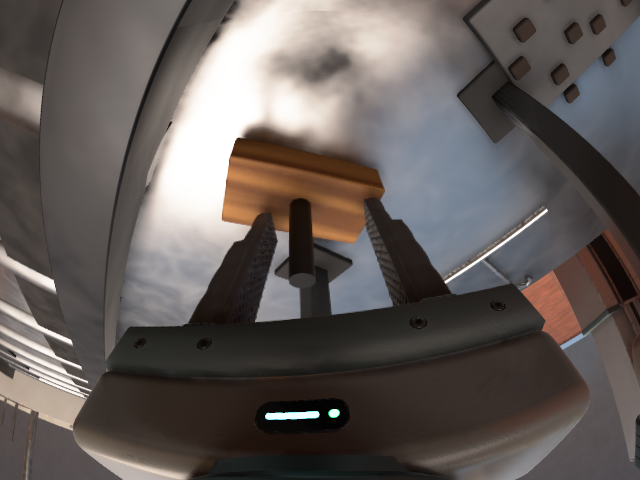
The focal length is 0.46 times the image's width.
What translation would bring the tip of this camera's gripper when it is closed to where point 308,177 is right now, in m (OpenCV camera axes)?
(-0.007, -0.027, -0.019)

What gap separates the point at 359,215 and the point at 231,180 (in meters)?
0.097

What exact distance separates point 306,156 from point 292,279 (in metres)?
0.089

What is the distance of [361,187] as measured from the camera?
0.198m

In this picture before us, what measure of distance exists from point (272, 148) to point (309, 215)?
0.175ft

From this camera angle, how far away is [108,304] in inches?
8.15

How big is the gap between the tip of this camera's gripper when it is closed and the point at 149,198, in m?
0.151

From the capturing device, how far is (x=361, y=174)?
0.675 feet

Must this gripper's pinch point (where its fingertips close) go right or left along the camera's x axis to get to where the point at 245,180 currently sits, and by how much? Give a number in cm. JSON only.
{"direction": "left", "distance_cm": 4.9}

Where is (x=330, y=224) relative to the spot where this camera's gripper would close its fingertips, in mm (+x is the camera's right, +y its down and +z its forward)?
(9, 2, 15)

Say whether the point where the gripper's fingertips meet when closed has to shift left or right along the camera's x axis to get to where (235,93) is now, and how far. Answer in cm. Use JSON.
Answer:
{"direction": "left", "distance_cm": 5.4}

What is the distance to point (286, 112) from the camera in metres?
0.181

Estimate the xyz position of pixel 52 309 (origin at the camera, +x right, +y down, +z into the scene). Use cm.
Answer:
(-46.8, 12.2, 34.7)

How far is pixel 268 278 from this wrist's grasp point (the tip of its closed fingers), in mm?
139

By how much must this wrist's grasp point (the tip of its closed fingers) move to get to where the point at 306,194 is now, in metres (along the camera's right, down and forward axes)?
(-0.009, -0.018, -0.008)

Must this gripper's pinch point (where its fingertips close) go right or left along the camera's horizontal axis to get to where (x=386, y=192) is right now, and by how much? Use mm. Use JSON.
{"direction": "right", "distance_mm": 56}

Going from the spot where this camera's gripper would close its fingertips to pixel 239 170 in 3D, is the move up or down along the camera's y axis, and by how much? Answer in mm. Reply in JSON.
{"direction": "up", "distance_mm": 31}

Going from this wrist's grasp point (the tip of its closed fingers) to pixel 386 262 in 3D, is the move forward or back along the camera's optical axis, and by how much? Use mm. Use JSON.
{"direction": "back", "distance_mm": 76}

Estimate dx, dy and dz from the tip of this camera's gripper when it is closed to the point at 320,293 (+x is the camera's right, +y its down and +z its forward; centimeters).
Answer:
(0.1, 6.5, 6.5)

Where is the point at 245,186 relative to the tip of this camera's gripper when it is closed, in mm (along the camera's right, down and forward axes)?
(-50, -22, -17)
